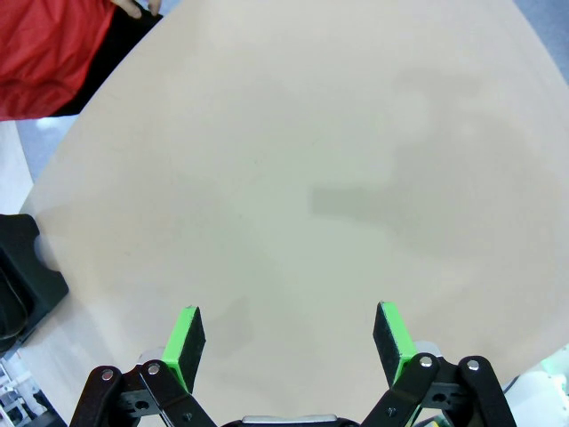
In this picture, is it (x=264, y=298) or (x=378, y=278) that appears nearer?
(x=378, y=278)

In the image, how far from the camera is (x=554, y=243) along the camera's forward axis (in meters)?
0.25

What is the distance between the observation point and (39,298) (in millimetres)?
398

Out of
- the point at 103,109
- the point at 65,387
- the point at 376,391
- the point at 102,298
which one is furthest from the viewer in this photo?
the point at 65,387

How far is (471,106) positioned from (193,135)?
28.8 cm

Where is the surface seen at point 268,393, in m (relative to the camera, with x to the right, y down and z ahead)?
(-0.020, 0.226, 0.376)

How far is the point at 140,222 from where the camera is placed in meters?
0.38

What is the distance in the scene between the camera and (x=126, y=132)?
1.187 feet

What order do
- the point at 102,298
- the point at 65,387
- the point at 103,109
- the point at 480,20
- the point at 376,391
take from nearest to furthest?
the point at 480,20, the point at 376,391, the point at 103,109, the point at 102,298, the point at 65,387

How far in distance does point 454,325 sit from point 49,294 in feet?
1.89

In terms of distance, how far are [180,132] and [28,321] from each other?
0.46 meters

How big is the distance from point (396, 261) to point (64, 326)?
0.59 m

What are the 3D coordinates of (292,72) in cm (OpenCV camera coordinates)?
(0.7, -14.5, 29.4)

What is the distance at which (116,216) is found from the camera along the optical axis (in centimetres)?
39.1

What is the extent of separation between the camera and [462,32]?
23.8 cm

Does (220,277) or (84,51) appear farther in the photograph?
(84,51)

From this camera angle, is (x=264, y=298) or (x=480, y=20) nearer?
(x=480, y=20)

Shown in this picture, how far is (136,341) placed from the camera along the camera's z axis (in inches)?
16.83

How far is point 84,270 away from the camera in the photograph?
1.423 feet

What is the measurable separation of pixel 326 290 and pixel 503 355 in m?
0.23

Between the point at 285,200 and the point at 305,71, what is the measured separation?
0.426 ft

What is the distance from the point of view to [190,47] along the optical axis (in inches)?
12.50

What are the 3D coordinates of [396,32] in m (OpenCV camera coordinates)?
(0.106, -0.178, 0.258)
